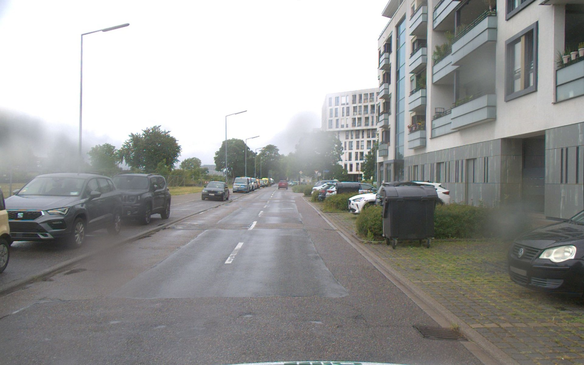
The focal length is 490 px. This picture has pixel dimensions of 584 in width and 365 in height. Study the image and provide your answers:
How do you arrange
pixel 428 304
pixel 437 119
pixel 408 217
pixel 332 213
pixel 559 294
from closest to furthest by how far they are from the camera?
pixel 559 294 < pixel 428 304 < pixel 408 217 < pixel 332 213 < pixel 437 119

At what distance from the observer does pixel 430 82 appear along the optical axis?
1335 inches

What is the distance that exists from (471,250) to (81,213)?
30.1 feet

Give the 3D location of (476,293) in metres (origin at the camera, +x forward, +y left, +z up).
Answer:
(7.37, -2.69, -1.62)

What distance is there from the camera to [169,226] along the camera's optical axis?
17.5m

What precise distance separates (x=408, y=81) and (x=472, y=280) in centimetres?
3365

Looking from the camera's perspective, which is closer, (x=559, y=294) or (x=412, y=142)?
(x=559, y=294)

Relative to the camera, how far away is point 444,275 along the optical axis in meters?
8.81

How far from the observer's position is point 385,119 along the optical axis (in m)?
47.3

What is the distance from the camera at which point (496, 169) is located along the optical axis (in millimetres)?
23382

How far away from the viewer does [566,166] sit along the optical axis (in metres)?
17.7

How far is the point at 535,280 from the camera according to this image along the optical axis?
6349 millimetres

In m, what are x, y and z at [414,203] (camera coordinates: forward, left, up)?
(11.93, -2.86, -0.54)

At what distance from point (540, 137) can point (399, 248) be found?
40.5 feet

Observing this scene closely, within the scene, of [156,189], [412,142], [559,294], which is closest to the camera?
[559,294]

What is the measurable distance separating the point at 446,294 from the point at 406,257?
380 centimetres

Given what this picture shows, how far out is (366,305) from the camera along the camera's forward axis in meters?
6.45

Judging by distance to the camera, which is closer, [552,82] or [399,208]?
[399,208]

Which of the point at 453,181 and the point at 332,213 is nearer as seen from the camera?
the point at 332,213

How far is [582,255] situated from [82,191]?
10.2 m

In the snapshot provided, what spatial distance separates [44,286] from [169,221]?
37.7 ft

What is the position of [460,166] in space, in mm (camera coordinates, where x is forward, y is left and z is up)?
(28153, -9388, 687)

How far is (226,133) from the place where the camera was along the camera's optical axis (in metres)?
54.5
